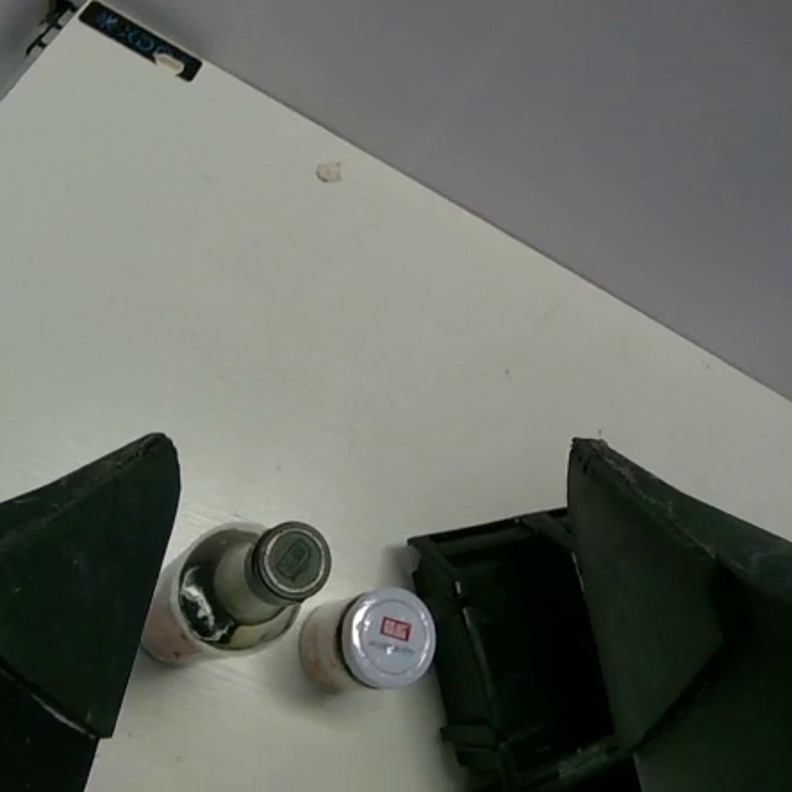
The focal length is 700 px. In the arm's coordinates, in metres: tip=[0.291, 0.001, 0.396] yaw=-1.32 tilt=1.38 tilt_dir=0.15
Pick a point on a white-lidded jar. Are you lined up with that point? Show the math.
White-lidded jar: at (370, 639)
Spot straight below the gripper: (114, 634)
Error right in the picture ≈ 0.140 m
Error up in the picture ≈ -0.005 m
Picture right, in the arm's axes = (cos(yaw), sin(yaw)) = (cos(-1.32), sin(-1.32)) = (0.248, -0.969)
Picture up, in the arm's axes = (-sin(yaw), cos(yaw)) = (0.969, 0.248)
Move = error right × picture right + error up × picture up = 0.140 × (0.248, -0.969) + (-0.005) × (0.969, 0.248) = (0.030, -0.137) m
New position = tip + move = (0.291, 0.001) + (0.030, -0.137) = (0.321, -0.136) m
Length of the move = √(0.030² + (-0.137)²) = 0.140 m
Lined up (within 0.02 m)? 0.140 ≥ 0.02, so no
